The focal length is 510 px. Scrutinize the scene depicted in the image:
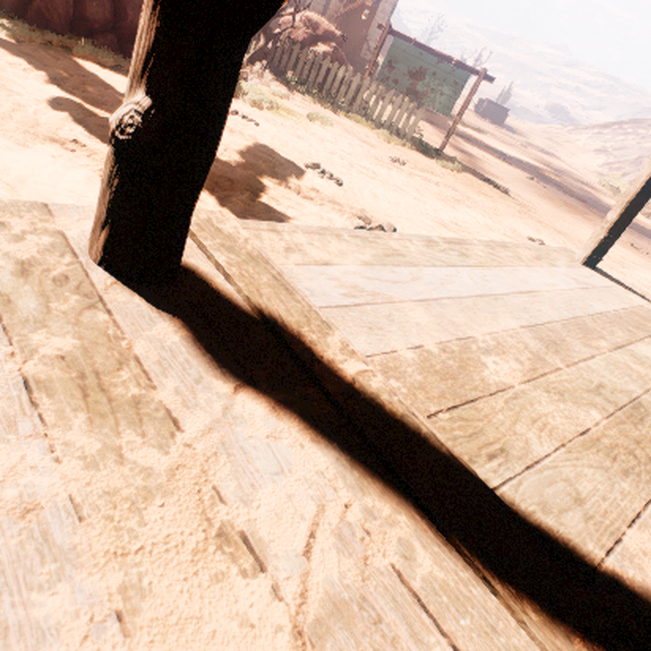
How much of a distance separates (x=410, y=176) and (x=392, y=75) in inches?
212

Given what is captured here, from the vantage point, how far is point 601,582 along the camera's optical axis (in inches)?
50.9

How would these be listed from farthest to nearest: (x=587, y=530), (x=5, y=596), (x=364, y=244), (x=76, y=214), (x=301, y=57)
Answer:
(x=301, y=57) → (x=364, y=244) → (x=76, y=214) → (x=587, y=530) → (x=5, y=596)

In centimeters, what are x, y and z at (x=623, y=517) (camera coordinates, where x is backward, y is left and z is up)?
(-157, -89, -57)

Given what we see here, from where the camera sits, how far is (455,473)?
1358mm

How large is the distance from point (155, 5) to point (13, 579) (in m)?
1.16

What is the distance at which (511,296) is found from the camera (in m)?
2.92

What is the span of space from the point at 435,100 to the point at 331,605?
1450 cm

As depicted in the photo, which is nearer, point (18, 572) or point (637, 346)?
point (18, 572)

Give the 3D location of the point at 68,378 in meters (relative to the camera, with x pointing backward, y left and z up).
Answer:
(-1.07, 0.56, -0.11)

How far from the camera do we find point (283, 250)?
211cm

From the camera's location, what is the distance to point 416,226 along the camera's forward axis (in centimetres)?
708

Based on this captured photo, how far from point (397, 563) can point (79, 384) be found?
0.77m

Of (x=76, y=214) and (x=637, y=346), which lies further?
(x=637, y=346)

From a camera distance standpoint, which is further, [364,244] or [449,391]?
[364,244]

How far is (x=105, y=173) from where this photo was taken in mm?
1349

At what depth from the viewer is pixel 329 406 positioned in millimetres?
1380

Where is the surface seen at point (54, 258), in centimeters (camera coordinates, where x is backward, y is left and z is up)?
(-139, 76, 19)

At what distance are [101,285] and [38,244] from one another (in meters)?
0.23

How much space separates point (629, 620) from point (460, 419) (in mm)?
627

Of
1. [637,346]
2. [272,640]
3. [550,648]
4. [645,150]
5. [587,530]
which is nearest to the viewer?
[272,640]

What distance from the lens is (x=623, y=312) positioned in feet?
12.3

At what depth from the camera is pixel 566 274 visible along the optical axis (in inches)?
158
